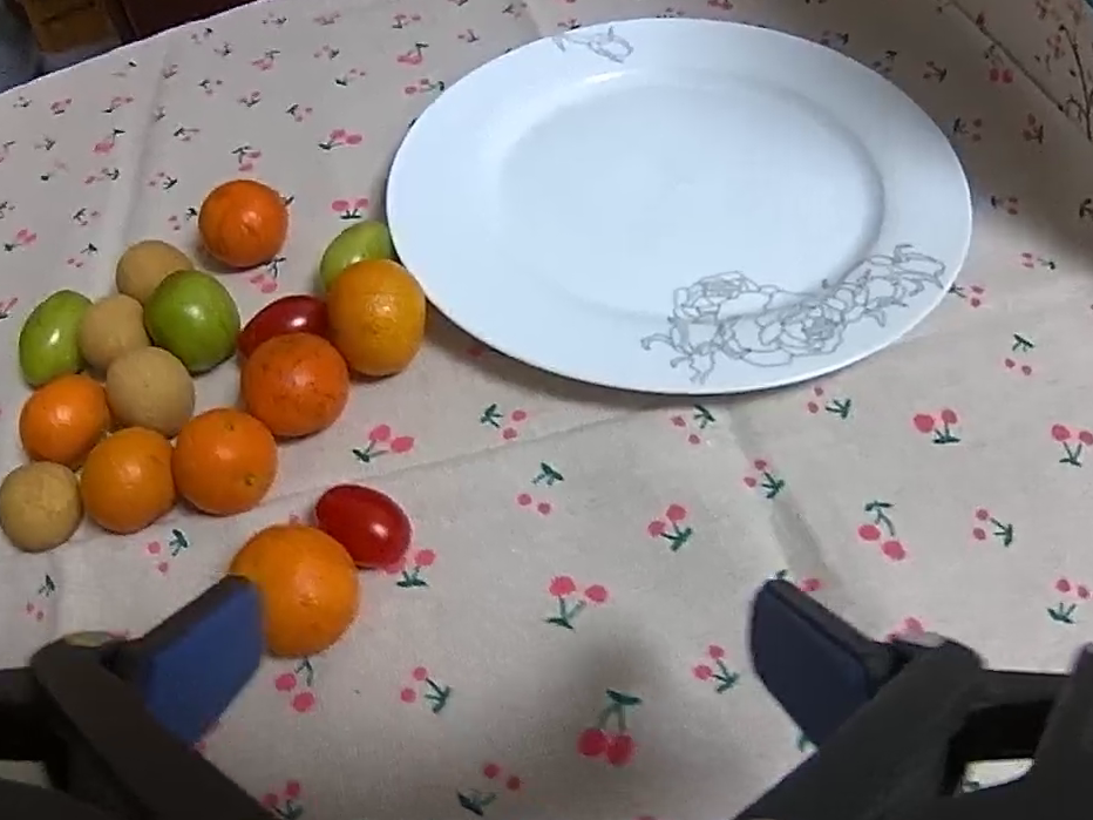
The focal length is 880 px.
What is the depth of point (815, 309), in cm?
25.3
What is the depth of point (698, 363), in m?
0.243
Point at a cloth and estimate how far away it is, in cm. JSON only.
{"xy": [989, 535], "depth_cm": 20.7}
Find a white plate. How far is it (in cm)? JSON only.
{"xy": [920, 208], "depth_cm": 27.3}
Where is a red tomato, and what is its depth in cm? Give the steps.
Location: (364, 522)
Endpoints: (330, 489), (403, 560)
Apparent size = √((403 − 330)² + (560 − 489)²) = 102 px
Real size ≈ 2.7 cm
Distance = focal length × real size ÷ apparent size = 880 × 2.7 ÷ 102 = 23.3 cm
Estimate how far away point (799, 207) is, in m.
0.291
